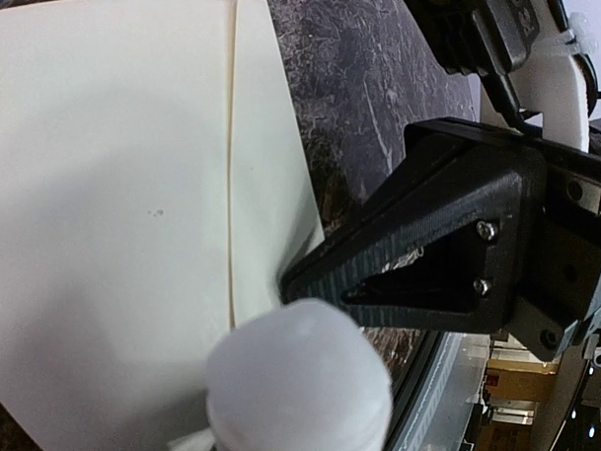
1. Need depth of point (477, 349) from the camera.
Approx. 20.6 inches
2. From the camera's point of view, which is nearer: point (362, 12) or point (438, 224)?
Point (438, 224)
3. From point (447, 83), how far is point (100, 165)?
Approx. 15.1 inches
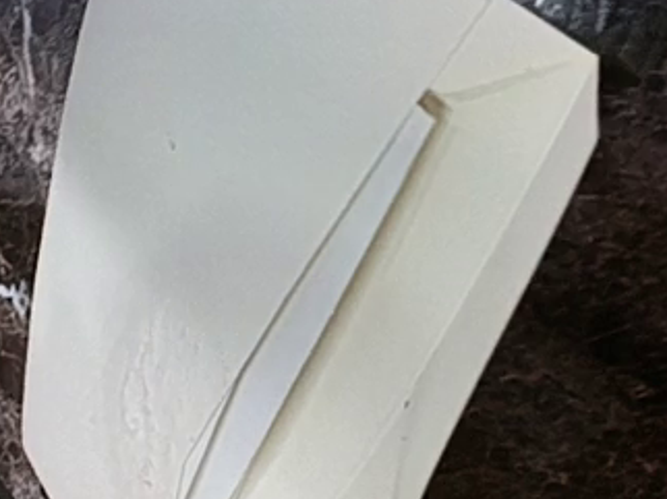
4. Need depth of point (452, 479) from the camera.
Approx. 5.5 inches
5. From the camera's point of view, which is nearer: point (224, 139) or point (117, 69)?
Point (224, 139)
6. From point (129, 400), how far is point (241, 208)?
Approx. 2.9 inches
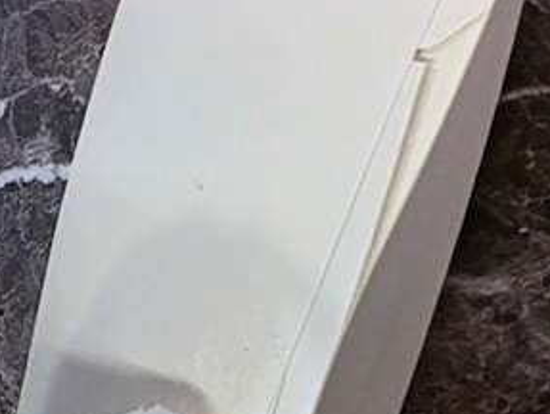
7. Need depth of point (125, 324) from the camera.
Approx. 6.1 inches
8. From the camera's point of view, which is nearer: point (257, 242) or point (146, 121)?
Point (257, 242)
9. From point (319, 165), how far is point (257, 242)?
Approx. 0.8 inches
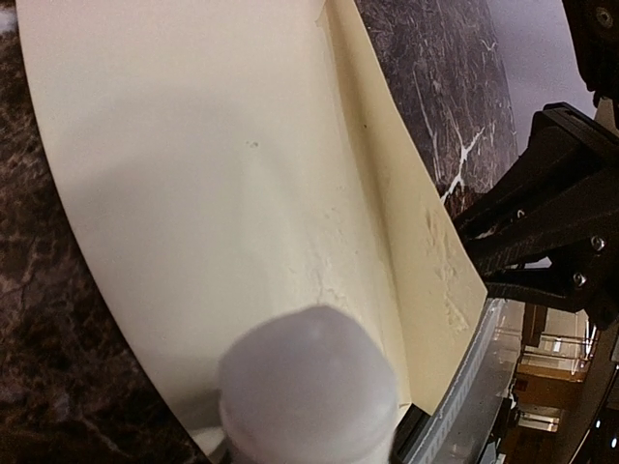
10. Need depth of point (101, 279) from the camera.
Approx. 2.4 inches
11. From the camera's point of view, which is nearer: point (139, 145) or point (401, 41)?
Point (139, 145)
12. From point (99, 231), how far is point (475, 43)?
Approx. 16.1 inches
